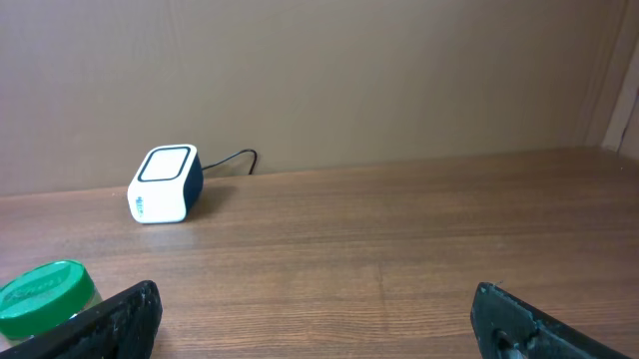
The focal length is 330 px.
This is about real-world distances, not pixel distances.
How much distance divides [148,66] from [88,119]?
16.3cm

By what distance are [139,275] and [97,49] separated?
1.331ft

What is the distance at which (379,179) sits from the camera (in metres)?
0.570

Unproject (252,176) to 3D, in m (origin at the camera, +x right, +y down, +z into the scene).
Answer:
(-0.126, -0.005, 0.636)

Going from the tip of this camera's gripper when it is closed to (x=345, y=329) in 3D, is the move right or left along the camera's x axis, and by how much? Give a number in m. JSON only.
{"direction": "right", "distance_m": 0.028}

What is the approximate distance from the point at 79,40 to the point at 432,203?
0.638 m

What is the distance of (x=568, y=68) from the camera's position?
561 millimetres

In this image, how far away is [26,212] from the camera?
1.881 ft

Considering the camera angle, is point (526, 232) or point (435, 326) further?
point (526, 232)

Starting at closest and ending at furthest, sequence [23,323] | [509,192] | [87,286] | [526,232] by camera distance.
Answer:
1. [23,323]
2. [87,286]
3. [526,232]
4. [509,192]

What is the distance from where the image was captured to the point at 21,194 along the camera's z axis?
0.651 m

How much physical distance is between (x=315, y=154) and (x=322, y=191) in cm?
10.7

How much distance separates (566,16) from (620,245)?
0.383 meters

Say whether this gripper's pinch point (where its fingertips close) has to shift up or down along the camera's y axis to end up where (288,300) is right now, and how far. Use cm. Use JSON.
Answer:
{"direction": "down", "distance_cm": 9.3}

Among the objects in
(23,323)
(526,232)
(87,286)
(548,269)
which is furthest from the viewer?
(526,232)

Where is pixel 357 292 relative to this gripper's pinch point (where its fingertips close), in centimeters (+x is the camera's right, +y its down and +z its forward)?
(4.4, 8.5, 24.5)

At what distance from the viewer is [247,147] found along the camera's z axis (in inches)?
24.51

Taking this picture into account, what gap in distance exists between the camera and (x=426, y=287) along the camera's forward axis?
0.338 m

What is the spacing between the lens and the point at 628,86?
1.849 feet

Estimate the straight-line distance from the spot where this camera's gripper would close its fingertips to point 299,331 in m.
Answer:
0.235

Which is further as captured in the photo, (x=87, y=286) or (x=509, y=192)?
(x=509, y=192)

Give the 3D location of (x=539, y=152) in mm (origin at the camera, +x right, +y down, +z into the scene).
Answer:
(432, -51, 622)

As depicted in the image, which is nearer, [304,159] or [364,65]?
[364,65]

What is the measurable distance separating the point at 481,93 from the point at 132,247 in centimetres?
62.2

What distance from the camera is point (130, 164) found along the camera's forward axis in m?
0.638

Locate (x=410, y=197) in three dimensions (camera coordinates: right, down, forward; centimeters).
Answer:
(14.8, 3.1, 50.7)

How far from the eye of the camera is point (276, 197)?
0.545m
